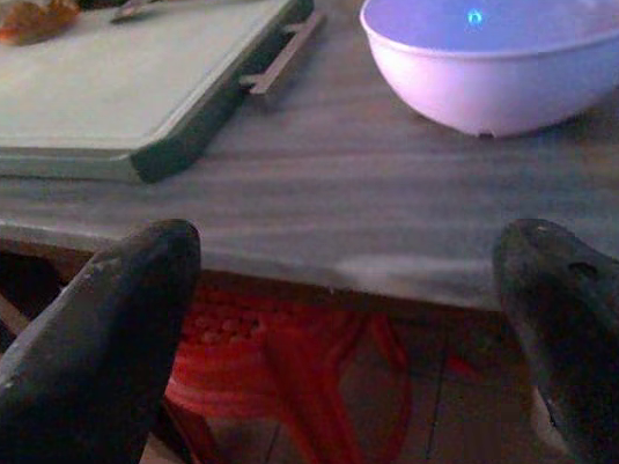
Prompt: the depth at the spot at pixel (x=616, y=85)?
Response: I'd say 18.9 centimetres.

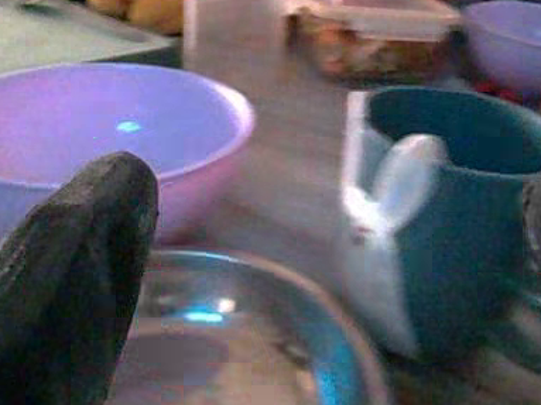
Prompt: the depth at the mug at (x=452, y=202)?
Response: I'd say 17.5 centimetres.

